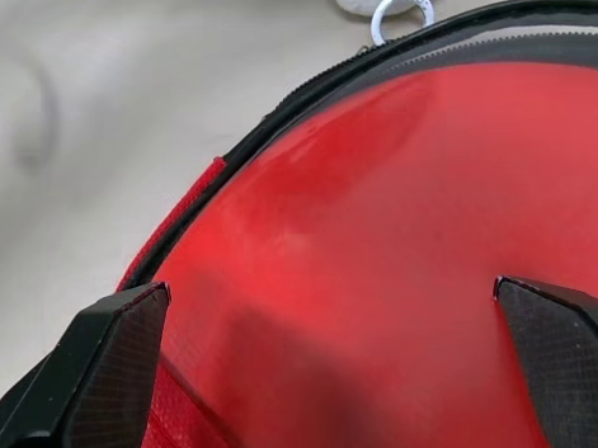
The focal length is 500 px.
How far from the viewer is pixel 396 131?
139 mm

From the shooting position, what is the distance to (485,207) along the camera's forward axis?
11.9 centimetres

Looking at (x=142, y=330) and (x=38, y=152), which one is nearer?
(x=142, y=330)

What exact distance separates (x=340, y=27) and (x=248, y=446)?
0.597 ft

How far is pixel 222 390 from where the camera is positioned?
0.11 meters

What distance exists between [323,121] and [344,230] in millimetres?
38

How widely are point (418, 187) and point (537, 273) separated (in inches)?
1.36

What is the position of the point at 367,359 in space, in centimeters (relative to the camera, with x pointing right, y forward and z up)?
(1.5, 10.7, -2.9)

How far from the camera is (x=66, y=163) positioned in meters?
0.23

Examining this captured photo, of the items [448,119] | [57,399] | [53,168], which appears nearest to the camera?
[57,399]

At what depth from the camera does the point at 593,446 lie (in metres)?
0.07

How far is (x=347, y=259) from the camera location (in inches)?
4.76

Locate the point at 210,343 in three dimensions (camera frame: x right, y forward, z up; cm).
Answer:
(-2.1, 11.7, -2.9)

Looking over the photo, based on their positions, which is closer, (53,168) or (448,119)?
(448,119)

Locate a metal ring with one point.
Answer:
[399, 8]

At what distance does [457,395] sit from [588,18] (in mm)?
128

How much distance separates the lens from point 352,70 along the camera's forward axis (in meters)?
0.16

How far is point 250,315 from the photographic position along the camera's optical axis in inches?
4.72
